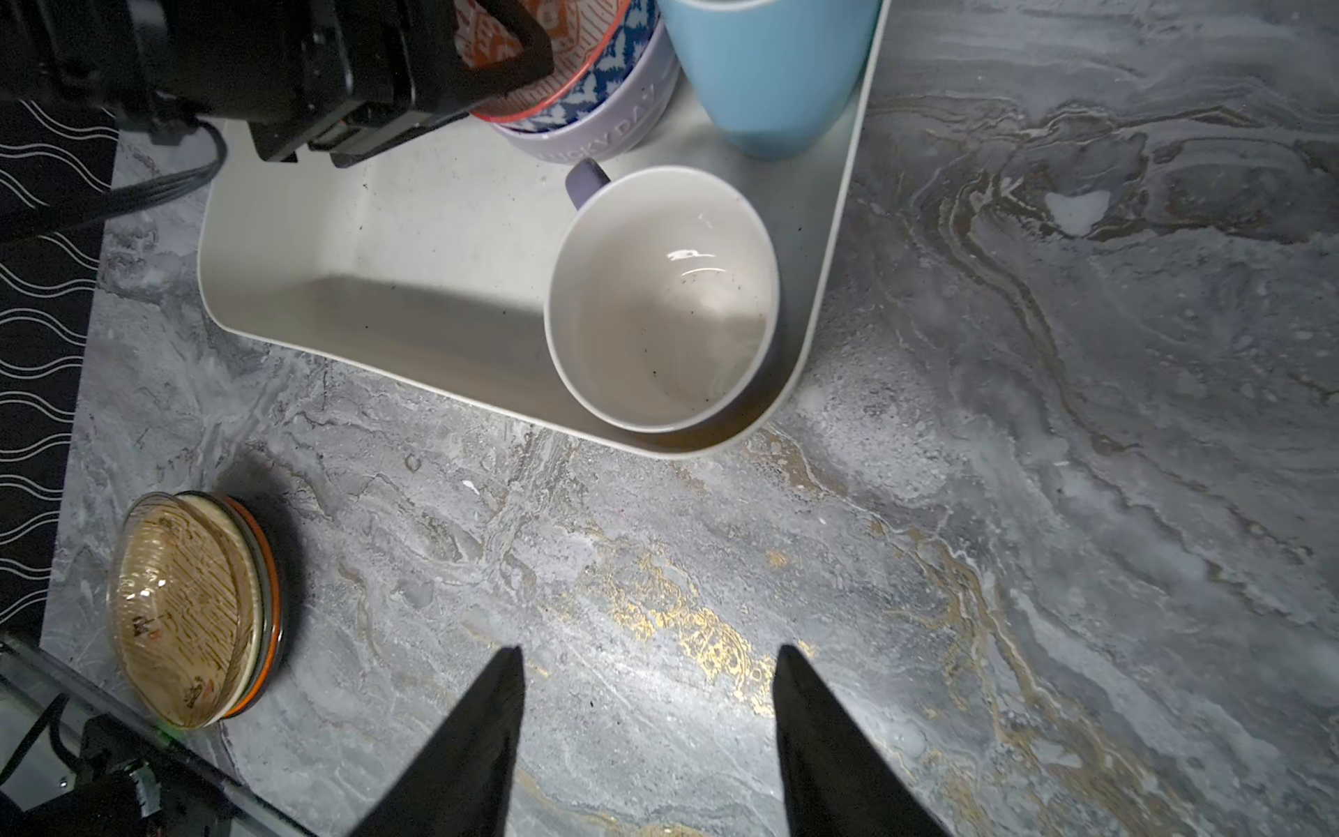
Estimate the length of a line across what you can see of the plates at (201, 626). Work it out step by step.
Actual size ≈ 15.0 cm
Endpoints: (167, 494), (226, 718)
Apparent size = √((226 − 167)² + (718 − 494)²) = 232 px
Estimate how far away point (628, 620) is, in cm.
25.1
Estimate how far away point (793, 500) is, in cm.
22.5
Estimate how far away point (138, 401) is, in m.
0.445
